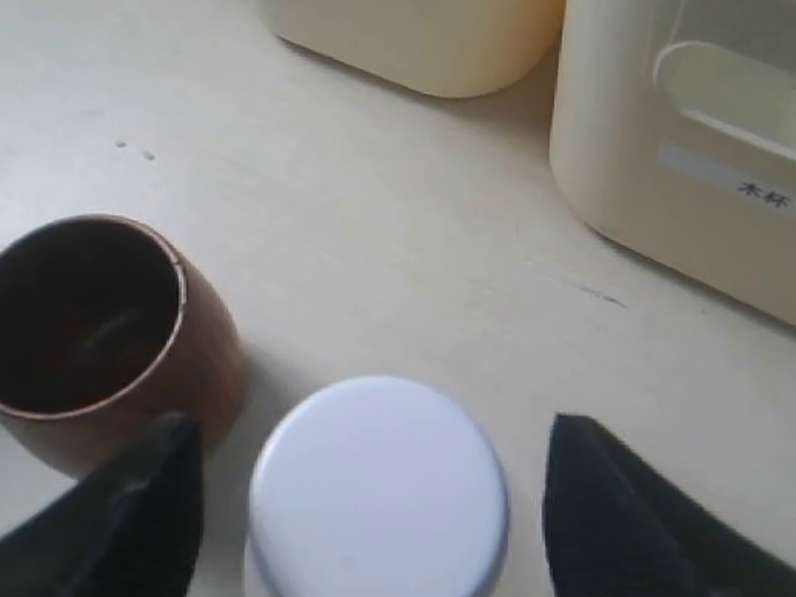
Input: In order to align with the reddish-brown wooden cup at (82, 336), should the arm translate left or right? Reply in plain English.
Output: The lateral correction needed for the reddish-brown wooden cup at (82, 336) is to the left.
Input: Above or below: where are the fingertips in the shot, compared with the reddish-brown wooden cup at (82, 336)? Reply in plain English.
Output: The fingertips appear below the reddish-brown wooden cup at (82, 336) in the shot.
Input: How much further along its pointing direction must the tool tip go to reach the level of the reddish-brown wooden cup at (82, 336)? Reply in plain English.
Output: The remaining forward travel before the fingers are even with the reddish-brown wooden cup at (82, 336) is 5.4 inches.
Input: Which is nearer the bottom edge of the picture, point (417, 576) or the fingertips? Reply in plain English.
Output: Point (417, 576) is closer to the bottom edge than the fingertips.
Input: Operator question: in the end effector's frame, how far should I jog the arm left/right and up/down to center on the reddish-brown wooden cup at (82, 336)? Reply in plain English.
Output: In the end effector's frame, pointing the fingers straight at the reddish-brown wooden cup at (82, 336) calls for a shift of 4.0 inches to the left and 1.7 inches down.
